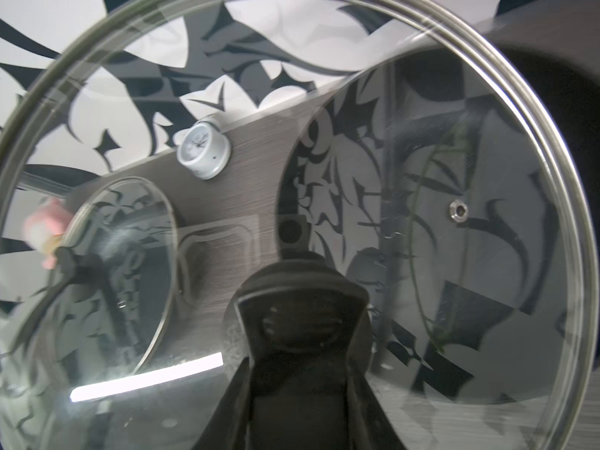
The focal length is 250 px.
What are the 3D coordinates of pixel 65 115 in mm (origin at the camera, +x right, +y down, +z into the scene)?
(-443, -194, 489)

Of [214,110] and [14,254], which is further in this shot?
[14,254]

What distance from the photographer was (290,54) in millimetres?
386

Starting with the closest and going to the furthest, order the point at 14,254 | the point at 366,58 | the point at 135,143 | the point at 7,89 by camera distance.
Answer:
the point at 366,58
the point at 7,89
the point at 135,143
the point at 14,254

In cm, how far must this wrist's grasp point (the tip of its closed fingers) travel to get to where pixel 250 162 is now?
41.4

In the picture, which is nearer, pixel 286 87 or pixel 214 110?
pixel 286 87

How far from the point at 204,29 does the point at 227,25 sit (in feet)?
0.107

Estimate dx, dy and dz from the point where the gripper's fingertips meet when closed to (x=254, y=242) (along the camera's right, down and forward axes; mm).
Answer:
(-82, -25, 318)

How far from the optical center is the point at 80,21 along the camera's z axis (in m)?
0.341

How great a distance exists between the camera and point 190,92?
17.53 inches

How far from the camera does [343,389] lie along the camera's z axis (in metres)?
0.074

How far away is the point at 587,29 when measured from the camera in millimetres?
284

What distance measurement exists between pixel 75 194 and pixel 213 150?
542 millimetres

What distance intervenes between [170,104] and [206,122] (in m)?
0.075

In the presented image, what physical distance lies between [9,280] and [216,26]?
0.742 metres

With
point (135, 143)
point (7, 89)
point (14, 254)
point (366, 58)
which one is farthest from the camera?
point (14, 254)

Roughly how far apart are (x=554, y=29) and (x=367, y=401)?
0.456 metres

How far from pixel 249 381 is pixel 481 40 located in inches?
6.79

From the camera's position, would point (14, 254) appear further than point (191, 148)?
Yes

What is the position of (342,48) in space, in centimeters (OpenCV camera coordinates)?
(6.5, -24.7, 37.8)

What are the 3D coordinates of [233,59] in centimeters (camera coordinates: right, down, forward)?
(-10.2, -23.9, 39.4)

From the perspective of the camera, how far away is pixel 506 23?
32.6cm

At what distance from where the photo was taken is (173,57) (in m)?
0.389

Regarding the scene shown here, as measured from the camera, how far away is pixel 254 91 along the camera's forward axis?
44.4 cm

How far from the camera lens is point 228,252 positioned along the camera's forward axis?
0.429 metres

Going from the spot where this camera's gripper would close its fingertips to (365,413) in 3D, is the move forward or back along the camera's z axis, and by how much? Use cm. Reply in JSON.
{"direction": "back", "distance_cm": 2.6}

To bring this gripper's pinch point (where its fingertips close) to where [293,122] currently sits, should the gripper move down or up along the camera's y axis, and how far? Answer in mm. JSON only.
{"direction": "up", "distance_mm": 220}
